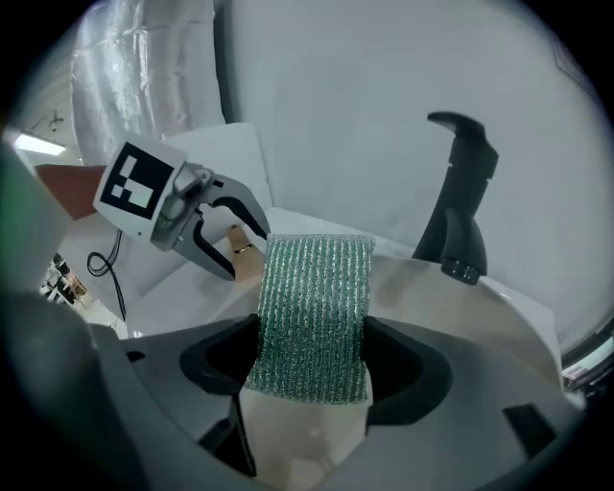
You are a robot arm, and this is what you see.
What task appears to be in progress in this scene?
A gripper appears to be using a scrubbing pad to clean a pale, rounded vessel.

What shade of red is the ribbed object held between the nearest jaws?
The ribbed object is not red; it is green with pale, silvery stripes.

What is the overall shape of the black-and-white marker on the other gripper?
The marker is square.

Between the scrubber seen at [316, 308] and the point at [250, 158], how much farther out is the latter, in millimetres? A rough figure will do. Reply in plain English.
229 mm, approximately.

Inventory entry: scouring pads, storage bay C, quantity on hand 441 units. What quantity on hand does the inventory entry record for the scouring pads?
441 units

